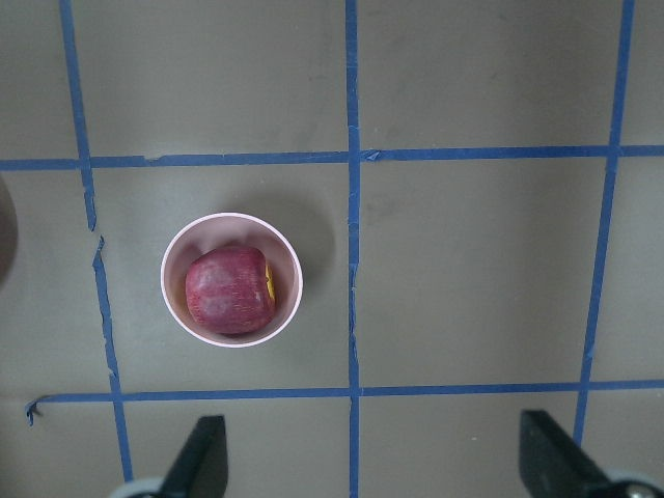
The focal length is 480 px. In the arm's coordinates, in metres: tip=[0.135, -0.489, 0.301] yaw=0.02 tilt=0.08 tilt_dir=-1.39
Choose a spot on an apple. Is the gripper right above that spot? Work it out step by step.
Apple: pixel (229, 289)
Going straight down, the gripper lands at: (345, 254)
Gap right in the image ≈ -0.095 m
Gap up in the image ≈ -0.013 m
Image right, in the arm's axes = (cos(yaw), sin(yaw)) = (cos(0.02), sin(0.02)) = (1.000, 0.020)
Image up, in the arm's axes = (-sin(yaw), cos(yaw)) = (-0.020, 1.000)
Move = gap right × image right + gap up × image up = -0.095 × (1.000, 0.020) + (-0.013) × (-0.020, 1.000) = (-0.095, -0.015) m
Target = tip + move = (0.135, -0.489) + (-0.095, -0.015) = (0.040, -0.504) m
Length of the move = √((-0.095)² + (-0.015)²) = 0.096 m
Lined up (within 0.02 m)? 0.096 ≥ 0.02, so no
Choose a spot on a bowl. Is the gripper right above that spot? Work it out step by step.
Bowl: pixel (211, 232)
Going straight down, the gripper lands at: (345, 254)
Gap right in the image ≈ -0.120 m
Gap up in the image ≈ 0.026 m
Image right, in the arm's axes = (cos(yaw), sin(yaw)) = (cos(0.02), sin(0.02)) = (1.000, 0.020)
Image up, in the arm's axes = (-sin(yaw), cos(yaw)) = (-0.020, 1.000)
Move = gap right × image right + gap up × image up = -0.120 × (1.000, 0.020) + 0.026 × (-0.020, 1.000) = (-0.121, 0.024) m
Target = tip + move = (0.135, -0.489) + (-0.121, 0.024) = (0.014, -0.465) m
Length of the move = √((-0.121)² + 0.024²) = 0.123 m
Lined up (within 0.02 m)? 0.123 ≥ 0.02, so no
